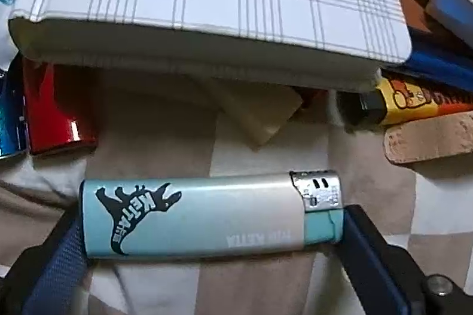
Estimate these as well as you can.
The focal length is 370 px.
the pale blue dinosaur lighter span across: 0.024 m.
the pale blue dinosaur lighter camera distance: 0.100 m.
